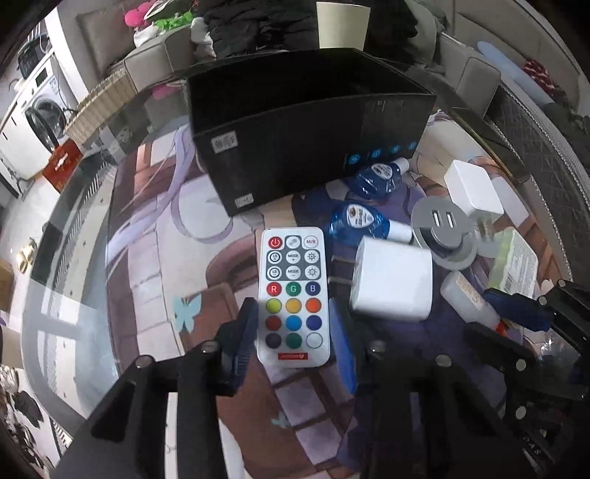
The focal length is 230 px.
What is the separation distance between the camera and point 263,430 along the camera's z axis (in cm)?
9.6

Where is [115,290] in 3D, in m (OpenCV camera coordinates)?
(-0.139, 0.035, 0.134)

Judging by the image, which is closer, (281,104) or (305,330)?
(305,330)

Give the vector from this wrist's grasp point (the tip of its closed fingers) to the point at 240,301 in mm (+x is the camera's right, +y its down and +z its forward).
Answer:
(-32, -1, 1)

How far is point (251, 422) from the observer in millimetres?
98

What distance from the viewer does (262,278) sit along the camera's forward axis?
0.131 metres

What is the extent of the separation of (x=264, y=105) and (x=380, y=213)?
0.156 meters

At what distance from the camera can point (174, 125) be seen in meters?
0.232

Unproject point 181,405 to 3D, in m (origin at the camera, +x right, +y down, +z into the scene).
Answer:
(-0.032, 0.046, 0.047)

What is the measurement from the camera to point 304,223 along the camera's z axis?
154mm

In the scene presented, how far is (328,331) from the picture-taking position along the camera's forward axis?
116 mm

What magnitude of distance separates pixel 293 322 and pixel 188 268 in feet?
0.261

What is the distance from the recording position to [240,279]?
13.8 cm

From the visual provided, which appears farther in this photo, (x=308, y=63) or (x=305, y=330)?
(x=308, y=63)

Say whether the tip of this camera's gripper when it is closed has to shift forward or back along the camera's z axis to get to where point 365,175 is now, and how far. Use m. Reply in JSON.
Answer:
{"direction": "forward", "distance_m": 0.022}

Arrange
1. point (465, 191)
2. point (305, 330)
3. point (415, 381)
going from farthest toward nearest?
1. point (465, 191)
2. point (305, 330)
3. point (415, 381)

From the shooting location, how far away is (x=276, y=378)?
0.364ft

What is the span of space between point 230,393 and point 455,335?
0.139 meters

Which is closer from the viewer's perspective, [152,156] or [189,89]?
[189,89]

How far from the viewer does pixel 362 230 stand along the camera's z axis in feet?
0.433

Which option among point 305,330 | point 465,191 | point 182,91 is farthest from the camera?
point 182,91

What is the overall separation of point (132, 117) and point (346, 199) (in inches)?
17.19

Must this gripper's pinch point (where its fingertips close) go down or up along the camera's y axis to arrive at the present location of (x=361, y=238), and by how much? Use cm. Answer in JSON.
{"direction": "up", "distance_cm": 3.8}

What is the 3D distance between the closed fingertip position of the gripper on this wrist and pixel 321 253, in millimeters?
35

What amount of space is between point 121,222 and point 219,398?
0.168 metres

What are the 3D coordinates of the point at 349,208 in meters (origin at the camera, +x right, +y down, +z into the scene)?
(0.035, -0.023, 0.137)
